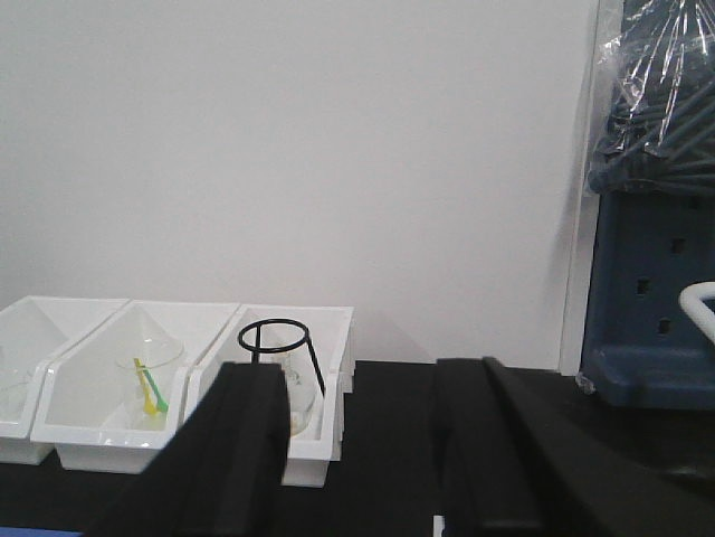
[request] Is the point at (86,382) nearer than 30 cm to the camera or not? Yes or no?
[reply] no
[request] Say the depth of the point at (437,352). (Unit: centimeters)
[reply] 81 cm
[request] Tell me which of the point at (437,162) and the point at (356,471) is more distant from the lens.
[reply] the point at (437,162)
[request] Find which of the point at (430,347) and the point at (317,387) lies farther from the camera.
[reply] the point at (430,347)
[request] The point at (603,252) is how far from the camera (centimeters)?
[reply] 71 cm
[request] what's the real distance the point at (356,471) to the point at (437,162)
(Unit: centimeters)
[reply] 39 cm
